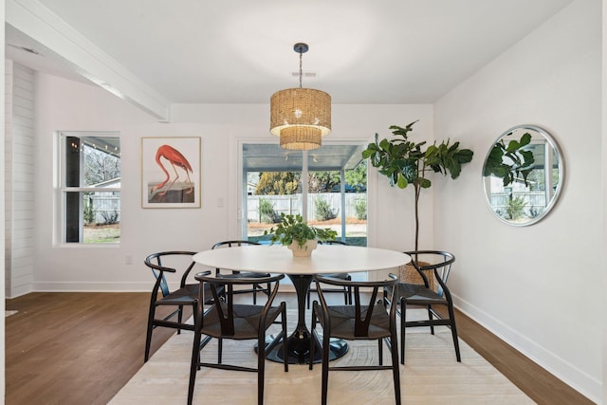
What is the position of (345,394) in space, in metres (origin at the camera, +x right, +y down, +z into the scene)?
(0.25, 1.13, 1.94)

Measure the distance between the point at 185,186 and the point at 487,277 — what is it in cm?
352

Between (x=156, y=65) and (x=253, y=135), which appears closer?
(x=156, y=65)

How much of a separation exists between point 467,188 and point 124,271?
4.17 meters

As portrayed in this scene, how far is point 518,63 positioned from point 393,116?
5.63ft

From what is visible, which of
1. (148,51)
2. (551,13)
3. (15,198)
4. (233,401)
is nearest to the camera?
(233,401)

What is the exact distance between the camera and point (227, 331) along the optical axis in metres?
1.81

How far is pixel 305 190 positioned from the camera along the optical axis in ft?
14.3

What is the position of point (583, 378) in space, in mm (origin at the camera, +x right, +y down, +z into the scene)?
(1715, 1079, 2000)

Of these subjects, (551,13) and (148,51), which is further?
(148,51)

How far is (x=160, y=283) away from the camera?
7.81ft

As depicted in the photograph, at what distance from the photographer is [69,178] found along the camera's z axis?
428cm

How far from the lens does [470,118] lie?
3.29 meters

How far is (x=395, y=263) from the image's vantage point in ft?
7.20

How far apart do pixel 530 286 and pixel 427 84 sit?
222 centimetres

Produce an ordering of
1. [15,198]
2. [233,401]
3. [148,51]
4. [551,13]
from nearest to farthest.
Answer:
[233,401]
[551,13]
[148,51]
[15,198]

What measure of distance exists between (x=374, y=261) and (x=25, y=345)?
2834 mm

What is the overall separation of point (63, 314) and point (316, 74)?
11.5 feet

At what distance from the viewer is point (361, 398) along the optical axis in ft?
6.21

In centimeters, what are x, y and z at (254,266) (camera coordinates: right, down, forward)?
(-31, 41, 209)

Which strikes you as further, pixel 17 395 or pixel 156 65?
pixel 156 65

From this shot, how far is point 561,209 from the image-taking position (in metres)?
2.17

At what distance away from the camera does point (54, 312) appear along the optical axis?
3.38 m
